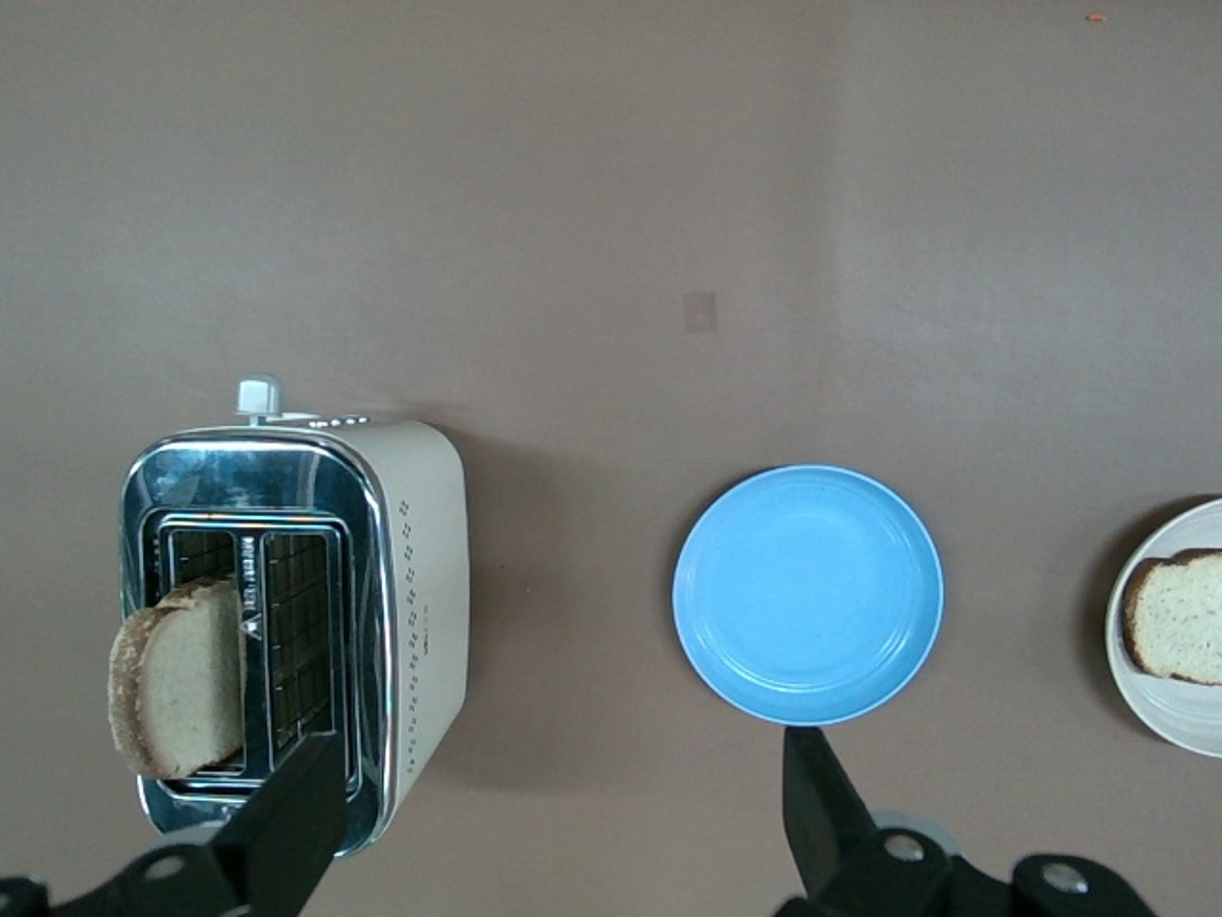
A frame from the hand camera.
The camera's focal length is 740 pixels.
> From this photo, how wide is the bread slice at pixel (176, 654)? (Unit: centimetres) Round it.
About 7 cm
> Length of the bread slice at pixel (176, 654) (longest side)? (Unit: centimetres) Round it.
About 10 cm
